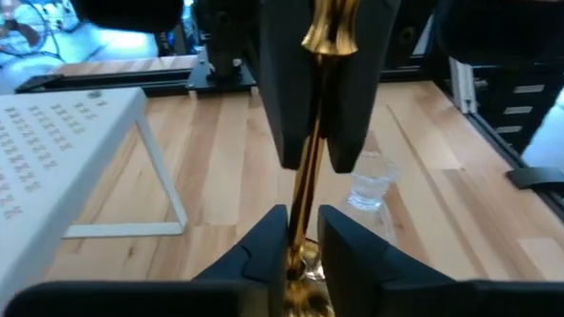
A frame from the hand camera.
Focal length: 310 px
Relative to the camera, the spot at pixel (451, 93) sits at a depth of 20.4 inches.
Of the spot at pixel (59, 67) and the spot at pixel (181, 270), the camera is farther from the spot at pixel (59, 67).
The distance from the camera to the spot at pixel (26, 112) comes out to 8.5 inches.
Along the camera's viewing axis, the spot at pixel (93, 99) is 8.8 inches out.
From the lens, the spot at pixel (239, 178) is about 15.2 inches away.
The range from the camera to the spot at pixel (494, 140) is 16.4 inches.
